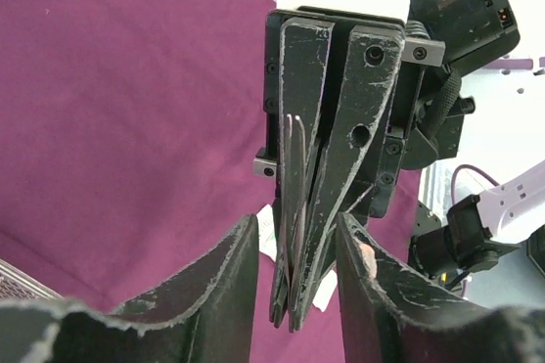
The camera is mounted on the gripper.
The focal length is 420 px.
Measured at the fingertips, my distance to the purple cloth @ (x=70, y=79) is 14.3 inches.
